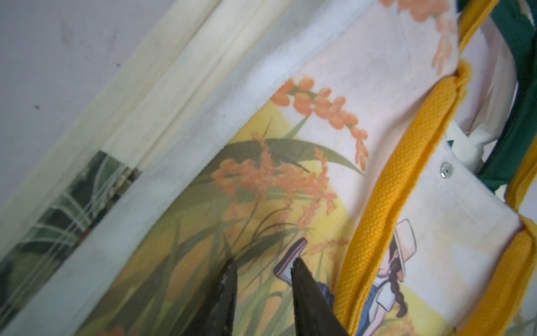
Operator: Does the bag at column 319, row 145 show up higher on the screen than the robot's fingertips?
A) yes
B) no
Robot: A
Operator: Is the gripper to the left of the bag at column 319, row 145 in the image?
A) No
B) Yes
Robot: B
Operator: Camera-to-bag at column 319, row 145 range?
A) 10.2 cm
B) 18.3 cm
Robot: A
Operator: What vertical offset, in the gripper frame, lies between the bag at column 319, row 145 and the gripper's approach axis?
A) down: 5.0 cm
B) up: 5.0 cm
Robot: B
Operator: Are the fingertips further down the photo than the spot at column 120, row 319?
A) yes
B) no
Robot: B
